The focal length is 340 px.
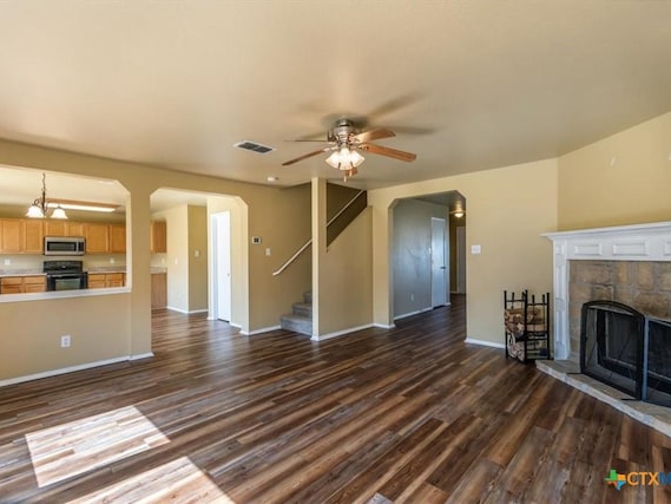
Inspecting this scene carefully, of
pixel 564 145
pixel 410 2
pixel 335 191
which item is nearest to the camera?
pixel 410 2

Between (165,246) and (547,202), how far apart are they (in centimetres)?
774

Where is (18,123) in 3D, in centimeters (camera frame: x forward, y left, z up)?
(282, 268, 109)

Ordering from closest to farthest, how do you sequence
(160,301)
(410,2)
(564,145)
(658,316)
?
(410,2) → (658,316) → (564,145) → (160,301)

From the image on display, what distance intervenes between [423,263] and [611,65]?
5.54 meters

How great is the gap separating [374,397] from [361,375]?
0.54 metres

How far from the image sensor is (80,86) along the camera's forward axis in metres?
2.25

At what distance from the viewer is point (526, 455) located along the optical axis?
221 cm

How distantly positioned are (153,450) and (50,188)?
5.19 meters

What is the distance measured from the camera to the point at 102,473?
200 cm

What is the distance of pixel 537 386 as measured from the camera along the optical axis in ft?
10.9

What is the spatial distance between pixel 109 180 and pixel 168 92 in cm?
221

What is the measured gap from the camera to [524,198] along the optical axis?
4.44 m

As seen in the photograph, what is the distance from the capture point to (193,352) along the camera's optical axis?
176 inches

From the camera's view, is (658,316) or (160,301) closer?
(658,316)

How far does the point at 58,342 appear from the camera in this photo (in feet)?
12.0

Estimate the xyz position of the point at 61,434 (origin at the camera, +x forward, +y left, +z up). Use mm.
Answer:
(2420, 1981, -1322)

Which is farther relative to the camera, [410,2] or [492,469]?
[492,469]

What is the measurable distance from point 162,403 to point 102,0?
2884mm

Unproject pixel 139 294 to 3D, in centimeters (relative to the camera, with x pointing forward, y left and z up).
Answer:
(422, 246, -53)

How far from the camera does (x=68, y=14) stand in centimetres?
158

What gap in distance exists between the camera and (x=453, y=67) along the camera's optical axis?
2107mm

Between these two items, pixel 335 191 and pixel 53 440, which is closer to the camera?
pixel 53 440
